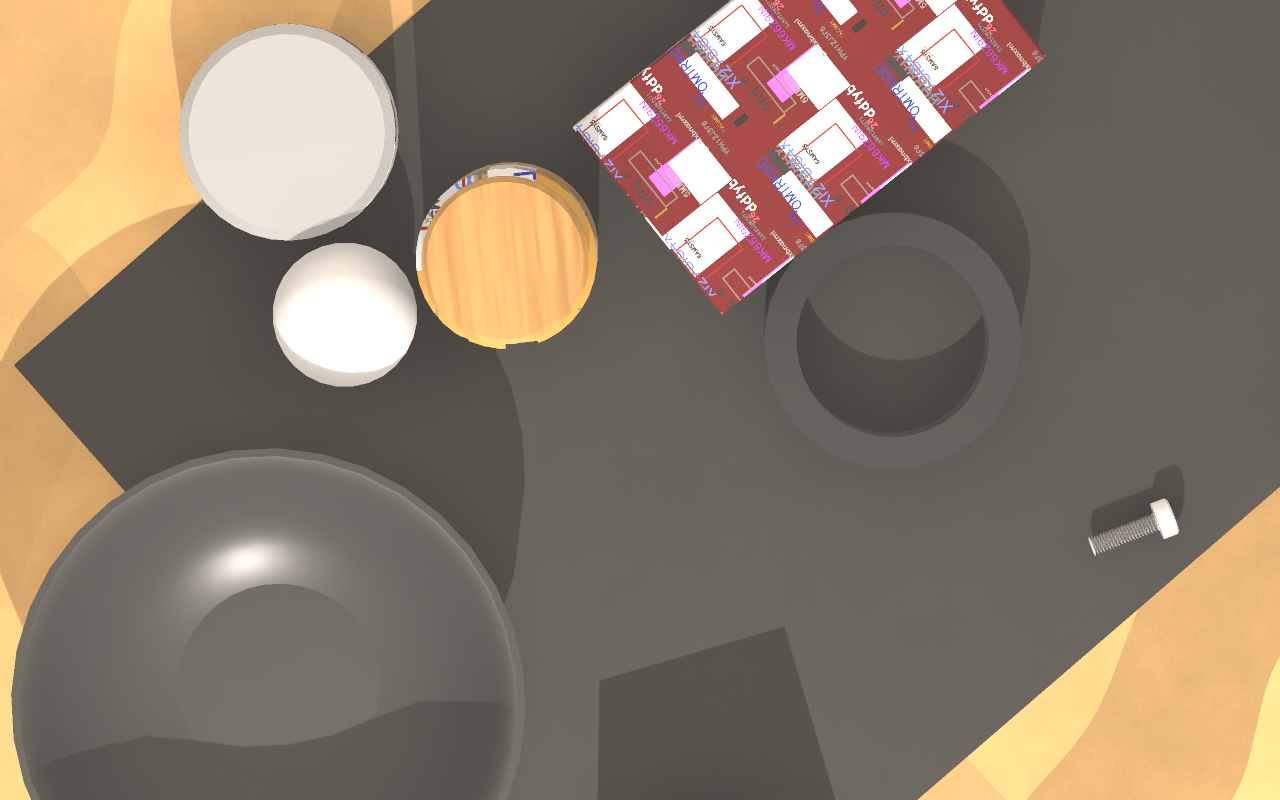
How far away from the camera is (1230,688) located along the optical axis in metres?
2.29

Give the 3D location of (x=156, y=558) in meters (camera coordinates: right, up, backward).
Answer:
(-0.192, -0.063, -2.270)

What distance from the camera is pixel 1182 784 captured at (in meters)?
2.30

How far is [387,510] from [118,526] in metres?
0.10

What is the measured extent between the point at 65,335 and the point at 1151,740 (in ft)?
1.52

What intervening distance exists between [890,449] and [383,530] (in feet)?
0.67

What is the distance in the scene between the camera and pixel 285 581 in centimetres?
228.6

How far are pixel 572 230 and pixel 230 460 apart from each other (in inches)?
6.75

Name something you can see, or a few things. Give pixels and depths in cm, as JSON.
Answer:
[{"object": "can", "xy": [288, 131], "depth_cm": 224.4}, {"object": "ball", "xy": [344, 314], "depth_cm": 222.6}]

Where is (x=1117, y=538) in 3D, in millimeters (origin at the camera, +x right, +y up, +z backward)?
(190, -55, -2279)

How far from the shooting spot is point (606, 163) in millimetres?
2218

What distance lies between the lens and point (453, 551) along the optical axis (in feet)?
7.34

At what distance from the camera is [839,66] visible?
2.22 m

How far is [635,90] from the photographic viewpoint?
2.22 meters

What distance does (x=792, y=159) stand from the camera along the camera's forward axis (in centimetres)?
221.8
